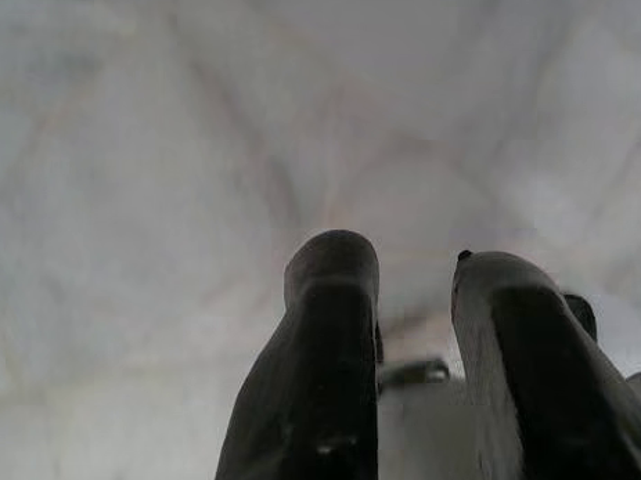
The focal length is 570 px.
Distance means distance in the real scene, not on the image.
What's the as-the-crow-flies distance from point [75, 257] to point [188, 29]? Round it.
roughly 29 cm
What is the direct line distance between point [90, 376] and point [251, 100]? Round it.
roughly 36 cm
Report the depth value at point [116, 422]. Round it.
roughly 66 cm
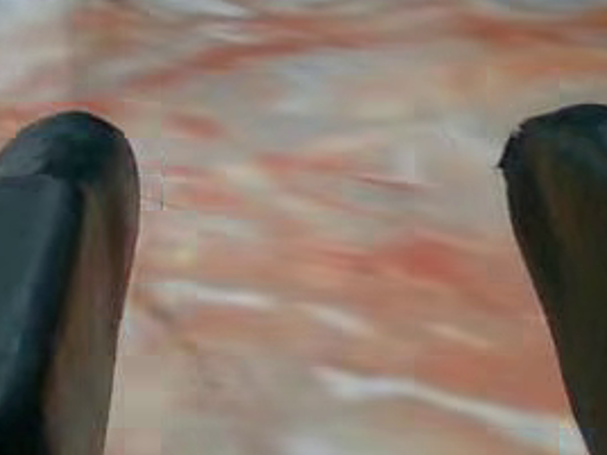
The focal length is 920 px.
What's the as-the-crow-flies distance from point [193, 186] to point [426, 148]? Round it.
roughly 10 cm
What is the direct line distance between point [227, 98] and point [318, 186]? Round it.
roughly 9 cm
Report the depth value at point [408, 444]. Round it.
roughly 24 cm
